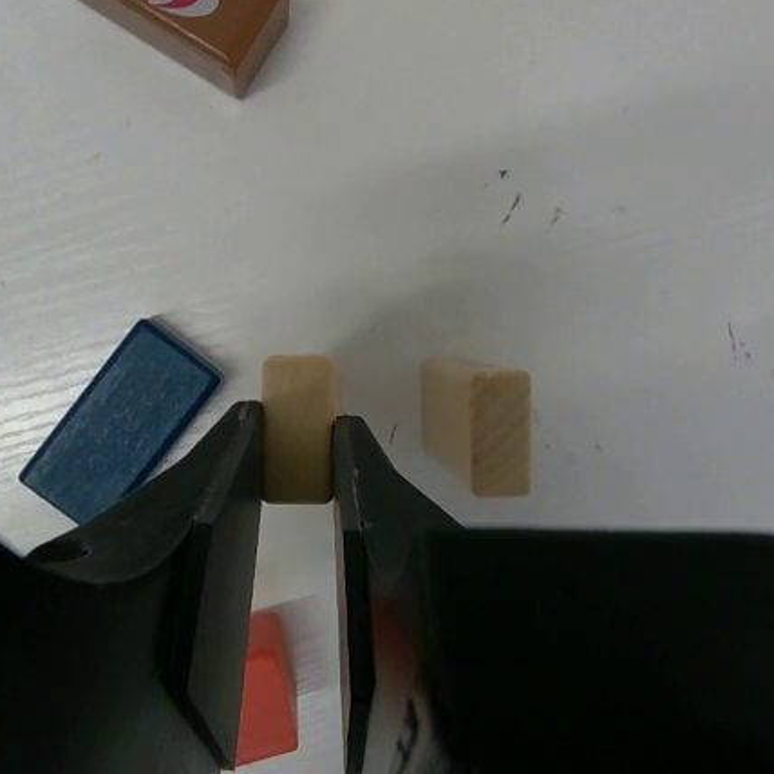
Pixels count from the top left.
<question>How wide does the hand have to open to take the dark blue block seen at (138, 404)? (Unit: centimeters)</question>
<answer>around 2.9 cm</answer>
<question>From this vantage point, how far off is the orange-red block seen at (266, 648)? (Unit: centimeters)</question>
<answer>around 5.1 cm</answer>
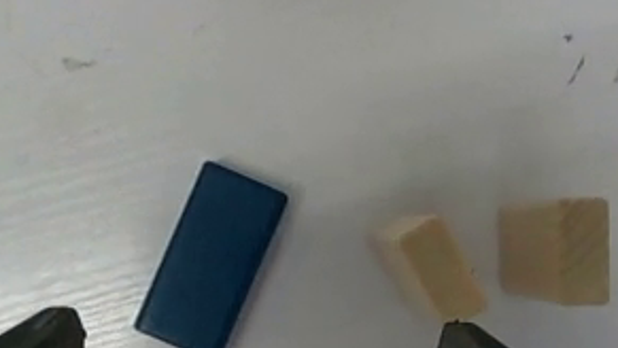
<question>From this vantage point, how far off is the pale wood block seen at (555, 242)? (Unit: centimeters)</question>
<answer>around 23.0 cm</answer>
